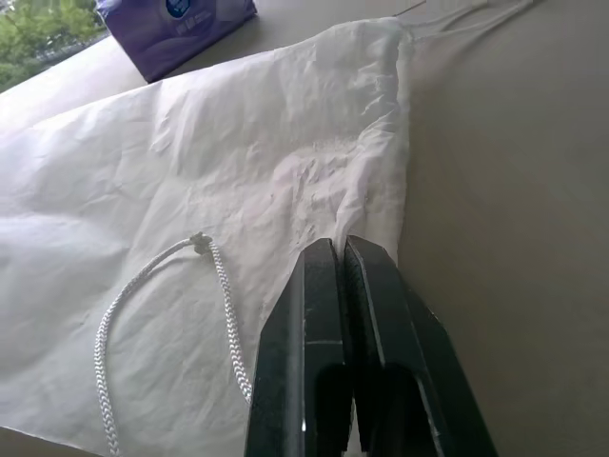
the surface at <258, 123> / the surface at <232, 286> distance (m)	0.081
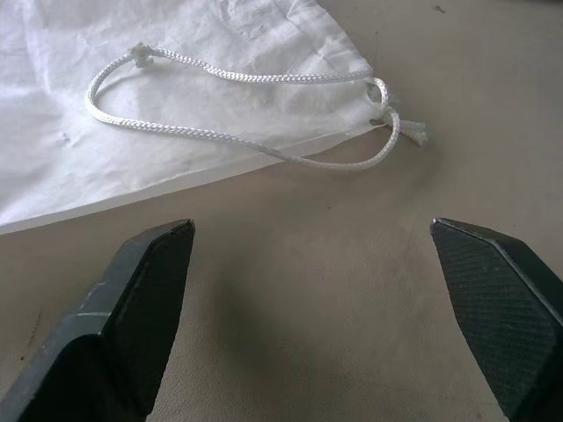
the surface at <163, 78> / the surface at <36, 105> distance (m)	0.044
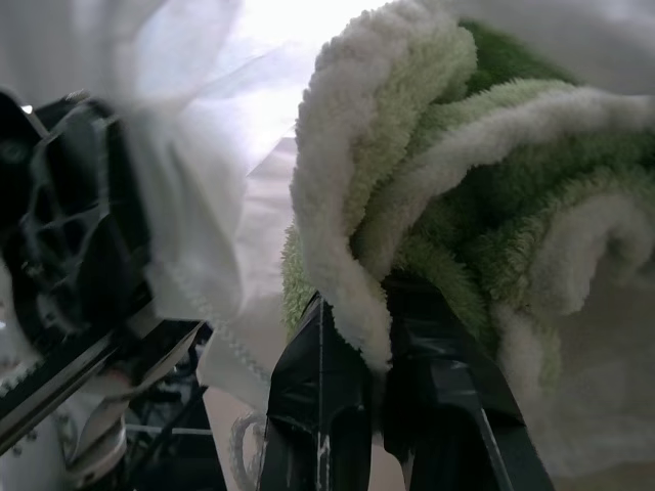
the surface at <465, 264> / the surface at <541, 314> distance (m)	0.016
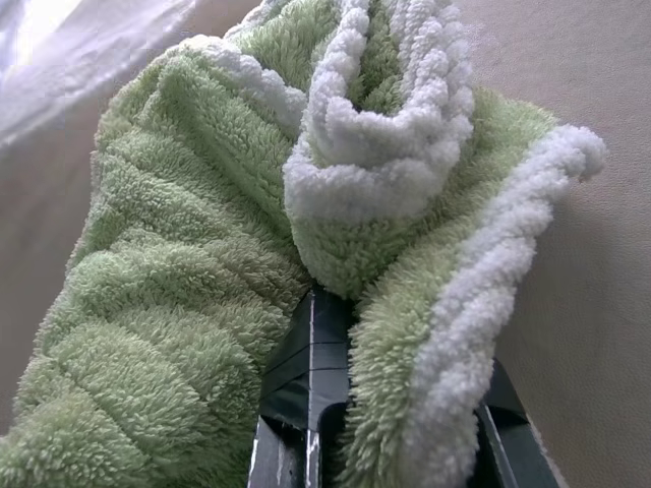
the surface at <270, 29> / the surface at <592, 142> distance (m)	0.075
